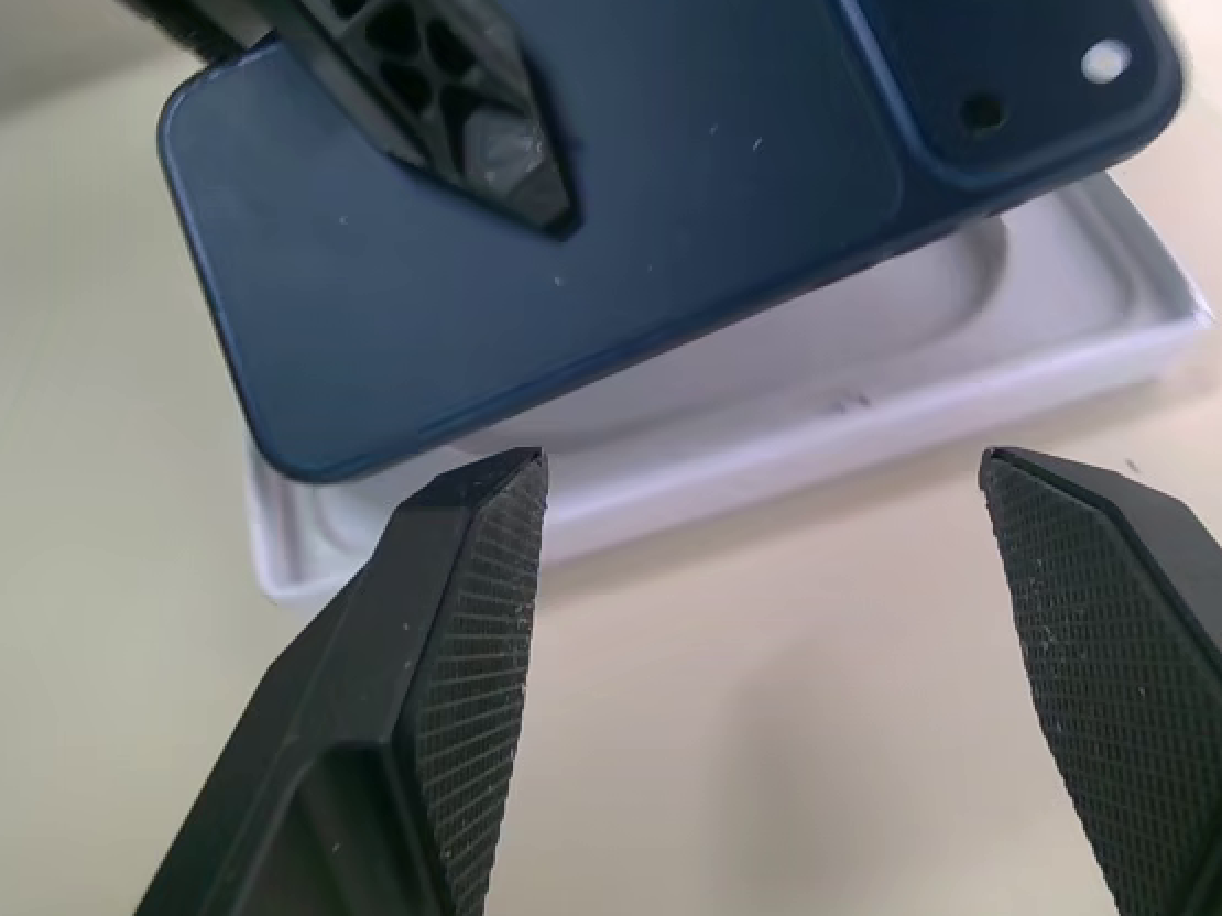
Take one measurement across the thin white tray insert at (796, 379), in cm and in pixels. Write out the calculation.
Real size ≈ 19.3 cm
Edges: (251, 546), (1175, 264)
Apparent size = sqrt((1175 - 251)^2 + (546 - 264)^2) = 966 px
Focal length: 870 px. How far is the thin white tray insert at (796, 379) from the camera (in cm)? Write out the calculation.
Depth = focal length * real size / apparent size = 870 * 19.3 / 966 = 17.4 cm
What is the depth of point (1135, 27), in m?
0.117
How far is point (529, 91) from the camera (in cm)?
12.5
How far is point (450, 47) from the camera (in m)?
0.124
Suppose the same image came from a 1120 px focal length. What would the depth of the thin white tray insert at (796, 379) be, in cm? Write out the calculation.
Depth = focal length * real size / apparent size = 1120 * 19.3 / 966 = 22.4 cm
